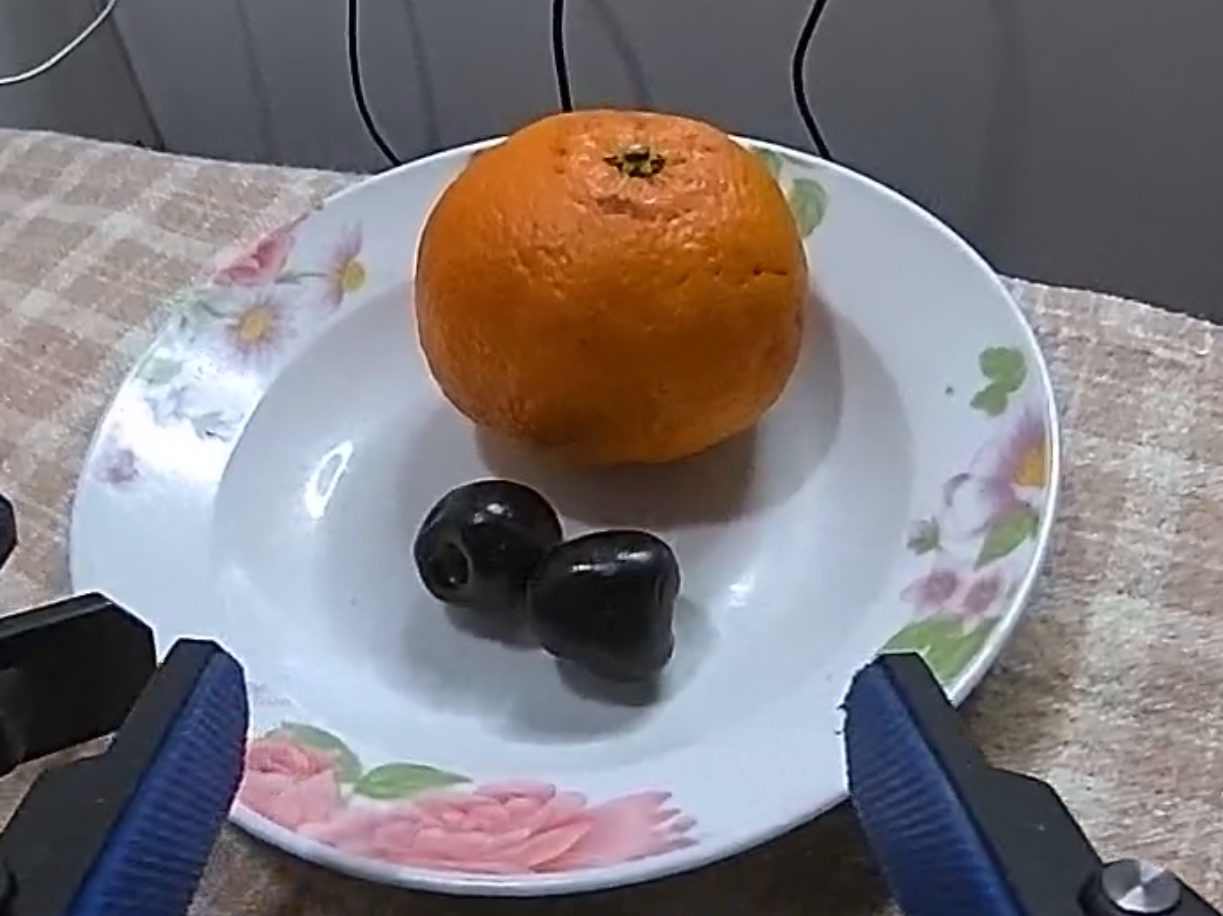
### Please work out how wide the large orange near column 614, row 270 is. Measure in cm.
6.9 centimeters

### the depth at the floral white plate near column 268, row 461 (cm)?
21.7 centimeters

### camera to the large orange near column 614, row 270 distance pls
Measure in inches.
7.0 inches

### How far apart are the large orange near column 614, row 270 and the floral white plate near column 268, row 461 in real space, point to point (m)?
0.086 meters

